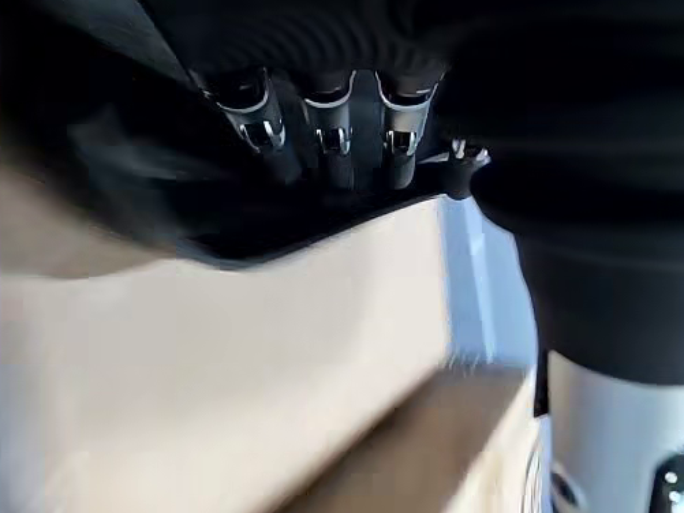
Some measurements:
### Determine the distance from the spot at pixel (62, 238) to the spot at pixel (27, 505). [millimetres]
62 mm

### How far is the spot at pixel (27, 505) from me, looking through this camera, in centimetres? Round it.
10 cm

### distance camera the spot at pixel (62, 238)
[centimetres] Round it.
11 cm

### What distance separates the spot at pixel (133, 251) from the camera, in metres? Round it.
0.12 m

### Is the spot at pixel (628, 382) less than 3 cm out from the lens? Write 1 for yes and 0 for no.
0

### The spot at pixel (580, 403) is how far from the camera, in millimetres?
71 mm

